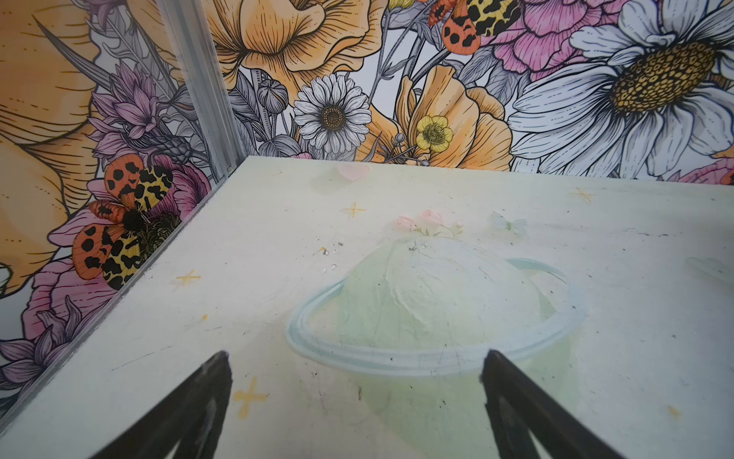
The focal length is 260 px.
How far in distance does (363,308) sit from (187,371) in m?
0.149

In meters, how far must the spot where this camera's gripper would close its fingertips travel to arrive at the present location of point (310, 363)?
0.130

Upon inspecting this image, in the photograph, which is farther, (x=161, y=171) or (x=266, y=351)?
(x=161, y=171)

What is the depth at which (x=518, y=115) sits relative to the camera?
392mm

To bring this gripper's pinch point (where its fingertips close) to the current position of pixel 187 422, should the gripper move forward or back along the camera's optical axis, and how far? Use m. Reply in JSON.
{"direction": "back", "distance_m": 0.024}

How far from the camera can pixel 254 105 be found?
43.8 cm

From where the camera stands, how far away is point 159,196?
35.6cm

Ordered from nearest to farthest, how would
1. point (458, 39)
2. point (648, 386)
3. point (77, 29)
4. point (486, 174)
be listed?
point (648, 386), point (77, 29), point (458, 39), point (486, 174)

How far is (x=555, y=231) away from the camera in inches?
12.49

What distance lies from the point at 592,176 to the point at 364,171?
385mm

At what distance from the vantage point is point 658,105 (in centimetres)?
36.0

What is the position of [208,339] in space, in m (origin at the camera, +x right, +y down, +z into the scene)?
(-0.129, 0.094, 0.222)

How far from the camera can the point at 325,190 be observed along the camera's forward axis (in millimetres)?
381

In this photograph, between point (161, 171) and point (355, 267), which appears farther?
point (161, 171)

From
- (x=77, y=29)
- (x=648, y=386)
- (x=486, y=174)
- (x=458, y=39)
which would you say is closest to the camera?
(x=648, y=386)

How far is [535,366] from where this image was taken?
0.662ft

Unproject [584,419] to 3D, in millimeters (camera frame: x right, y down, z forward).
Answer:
(155, 127, 177)

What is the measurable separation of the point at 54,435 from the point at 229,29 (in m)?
0.447

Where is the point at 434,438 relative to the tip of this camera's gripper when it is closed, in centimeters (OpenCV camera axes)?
(5.0, 8.3, 7.6)

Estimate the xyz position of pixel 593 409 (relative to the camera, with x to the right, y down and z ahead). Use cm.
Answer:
(16.5, 12.3, 18.1)

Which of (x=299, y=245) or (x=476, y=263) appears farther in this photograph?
(x=299, y=245)

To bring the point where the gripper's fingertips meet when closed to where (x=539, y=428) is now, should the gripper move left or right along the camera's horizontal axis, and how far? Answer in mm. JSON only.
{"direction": "right", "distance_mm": 49}

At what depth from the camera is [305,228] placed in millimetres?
325

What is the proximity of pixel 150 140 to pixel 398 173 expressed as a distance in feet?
1.130

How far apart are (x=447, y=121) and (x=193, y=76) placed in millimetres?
393

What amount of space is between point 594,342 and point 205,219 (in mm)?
424

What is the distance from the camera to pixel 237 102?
437 millimetres
